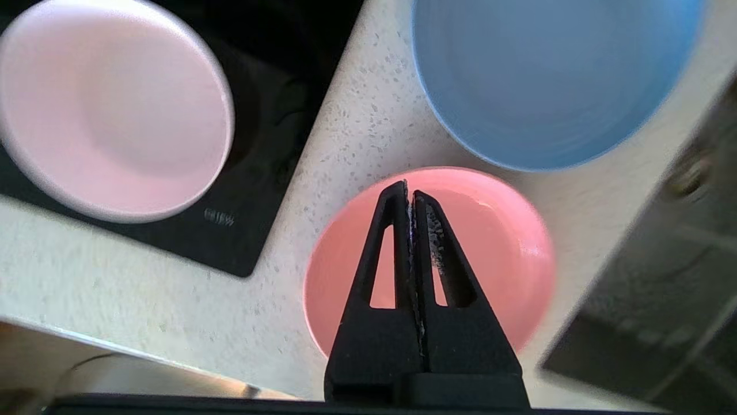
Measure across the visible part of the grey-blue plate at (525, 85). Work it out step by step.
Real size ≈ 18.8 cm
Opposite edges: (422, 85), (673, 85)
Size in the image = 673 - 422 = 251 px
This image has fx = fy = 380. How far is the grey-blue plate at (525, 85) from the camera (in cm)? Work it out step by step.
Depth = focal length * real size / size in the image = 380 * 18.8 / 251 = 28.5 cm
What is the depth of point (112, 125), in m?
0.263
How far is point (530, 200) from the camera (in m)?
0.318
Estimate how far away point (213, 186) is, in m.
0.285
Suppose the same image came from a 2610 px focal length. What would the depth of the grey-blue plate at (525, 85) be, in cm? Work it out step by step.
Depth = focal length * real size / size in the image = 2610 * 18.8 / 251 = 195.5 cm
